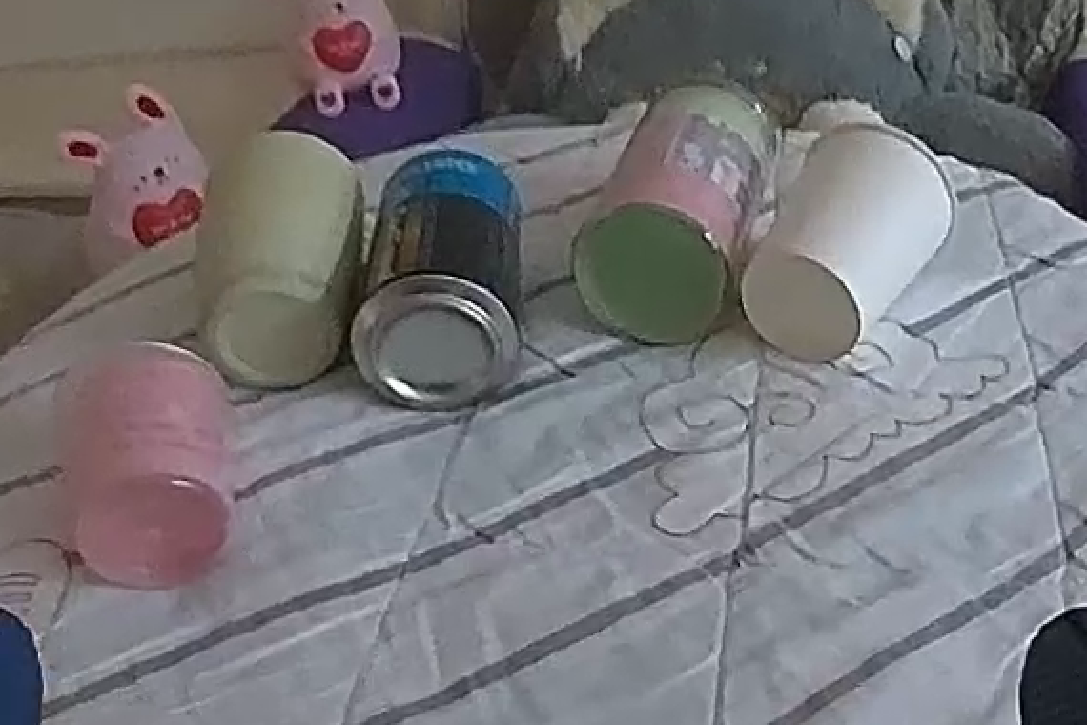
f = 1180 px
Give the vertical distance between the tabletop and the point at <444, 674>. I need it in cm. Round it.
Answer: It's 0 cm up.
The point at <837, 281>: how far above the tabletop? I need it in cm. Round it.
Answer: Its height is 4 cm.
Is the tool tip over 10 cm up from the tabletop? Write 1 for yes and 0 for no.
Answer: 1
